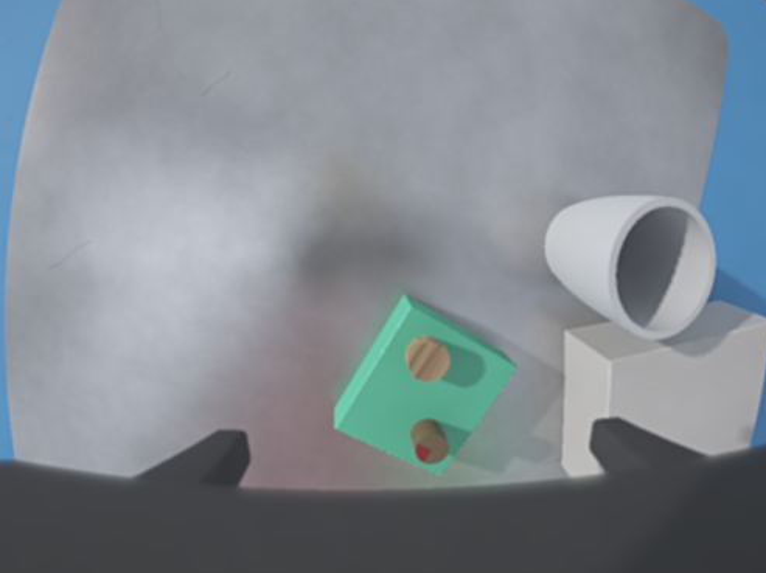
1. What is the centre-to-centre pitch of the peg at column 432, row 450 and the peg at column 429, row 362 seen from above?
3.6 cm
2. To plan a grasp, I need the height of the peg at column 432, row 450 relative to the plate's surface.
1.4 cm
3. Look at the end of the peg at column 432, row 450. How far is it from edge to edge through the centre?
1.4 cm
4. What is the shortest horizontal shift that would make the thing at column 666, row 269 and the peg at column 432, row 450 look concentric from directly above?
10.7 cm
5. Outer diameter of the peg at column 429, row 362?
1.6 cm
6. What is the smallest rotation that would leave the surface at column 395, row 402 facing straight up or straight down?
0°
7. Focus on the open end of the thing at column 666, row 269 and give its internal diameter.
4.3 cm
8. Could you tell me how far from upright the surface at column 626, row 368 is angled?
90°
